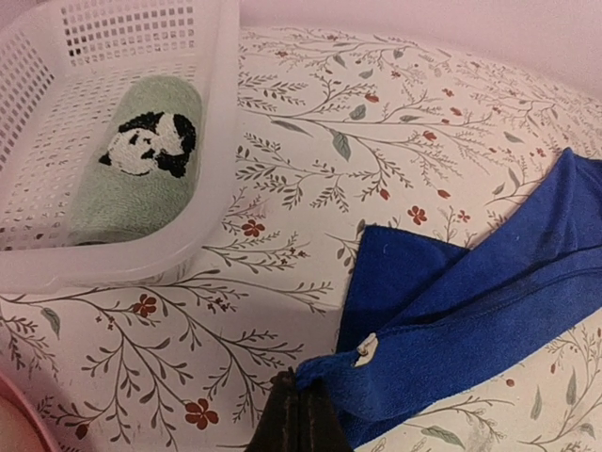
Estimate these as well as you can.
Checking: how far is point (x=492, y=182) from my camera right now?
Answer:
Approximately 273 mm.
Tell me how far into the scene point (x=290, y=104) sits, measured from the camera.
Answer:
Its depth is about 300 mm.
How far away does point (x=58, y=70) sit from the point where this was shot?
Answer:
Maybe 288 mm.
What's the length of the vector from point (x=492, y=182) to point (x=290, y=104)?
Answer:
Roughly 214 mm.
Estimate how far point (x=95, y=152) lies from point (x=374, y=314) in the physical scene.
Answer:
Around 205 mm.
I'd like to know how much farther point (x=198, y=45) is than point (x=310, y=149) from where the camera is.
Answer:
Point (x=198, y=45) is farther by 52 mm.
